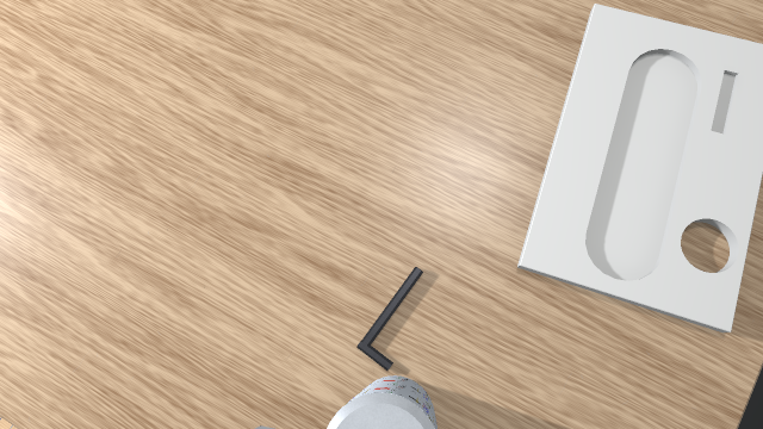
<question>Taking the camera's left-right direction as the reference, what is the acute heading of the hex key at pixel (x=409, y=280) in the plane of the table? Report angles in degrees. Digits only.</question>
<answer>53</answer>
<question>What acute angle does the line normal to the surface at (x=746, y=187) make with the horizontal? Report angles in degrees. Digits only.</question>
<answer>90</answer>
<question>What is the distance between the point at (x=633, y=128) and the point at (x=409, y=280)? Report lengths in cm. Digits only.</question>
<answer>19.7</answer>
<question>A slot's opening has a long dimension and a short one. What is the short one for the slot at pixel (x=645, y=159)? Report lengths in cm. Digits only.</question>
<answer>5.2</answer>
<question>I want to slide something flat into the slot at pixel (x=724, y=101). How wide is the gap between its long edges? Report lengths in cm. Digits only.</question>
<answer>1.0</answer>
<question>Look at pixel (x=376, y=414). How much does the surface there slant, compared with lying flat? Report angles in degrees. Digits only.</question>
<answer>0</answer>
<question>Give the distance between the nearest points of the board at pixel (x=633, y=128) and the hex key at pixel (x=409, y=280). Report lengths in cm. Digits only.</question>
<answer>6.6</answer>
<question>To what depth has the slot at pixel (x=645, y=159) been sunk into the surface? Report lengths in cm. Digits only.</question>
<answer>0.6</answer>
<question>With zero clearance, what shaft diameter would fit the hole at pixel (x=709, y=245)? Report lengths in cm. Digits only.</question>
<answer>3.7</answer>
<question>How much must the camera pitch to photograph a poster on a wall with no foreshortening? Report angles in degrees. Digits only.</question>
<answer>76</answer>
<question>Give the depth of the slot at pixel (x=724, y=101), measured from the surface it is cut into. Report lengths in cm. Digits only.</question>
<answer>0.4</answer>
